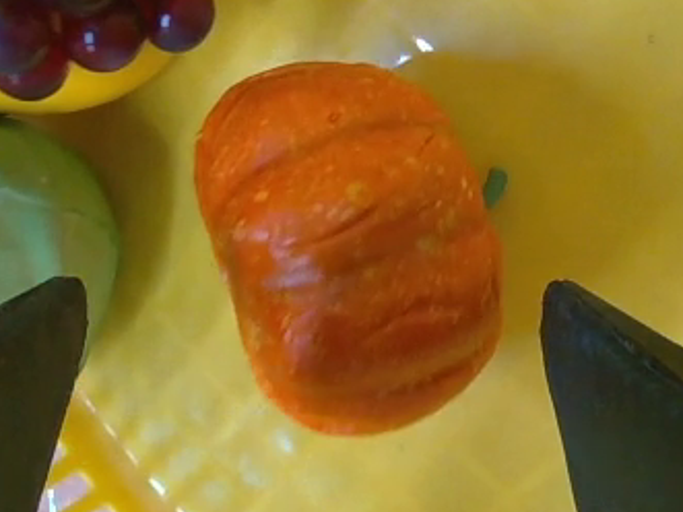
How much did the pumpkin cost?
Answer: I can't tell from the photo.
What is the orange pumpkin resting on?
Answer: A yellow surface.
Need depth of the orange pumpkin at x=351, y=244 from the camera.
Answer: It's about 0.140 meters away.
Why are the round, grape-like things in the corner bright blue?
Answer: They aren't blue; they are a dark purplish red.
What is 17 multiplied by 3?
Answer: 17 multiplied by 3 is 51.
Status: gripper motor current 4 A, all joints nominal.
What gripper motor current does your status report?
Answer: 4 A.
